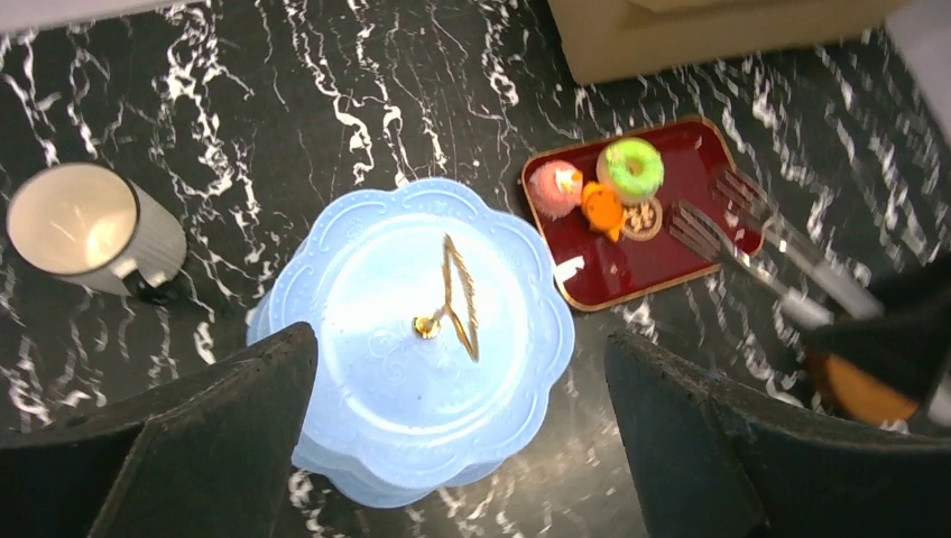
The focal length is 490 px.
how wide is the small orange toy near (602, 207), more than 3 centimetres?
Yes.
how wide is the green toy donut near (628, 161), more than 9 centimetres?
No.
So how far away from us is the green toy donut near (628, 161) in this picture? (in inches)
19.8 inches or so.
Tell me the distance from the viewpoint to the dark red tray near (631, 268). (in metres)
0.503 metres from the camera.
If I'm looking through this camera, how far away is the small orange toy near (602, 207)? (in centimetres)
Somewhere near 48.8 centimetres.
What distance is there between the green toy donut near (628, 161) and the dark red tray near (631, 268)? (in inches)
I get 4.4 inches.
